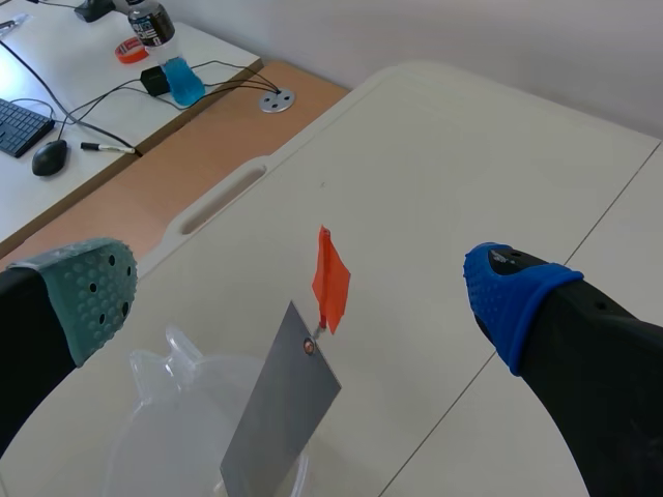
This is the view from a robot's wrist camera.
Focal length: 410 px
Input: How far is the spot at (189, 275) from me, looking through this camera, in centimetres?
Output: I'd estimate 34.5 centimetres.
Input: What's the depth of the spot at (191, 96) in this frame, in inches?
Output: Approximately 33.6 inches.
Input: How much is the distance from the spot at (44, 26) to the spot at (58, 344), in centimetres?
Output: Close to 158.7 centimetres.
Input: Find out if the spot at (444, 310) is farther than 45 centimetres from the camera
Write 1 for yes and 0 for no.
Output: 0
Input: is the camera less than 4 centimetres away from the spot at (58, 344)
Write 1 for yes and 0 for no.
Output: 0
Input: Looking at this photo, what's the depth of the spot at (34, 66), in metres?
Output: It's 1.087 metres away.
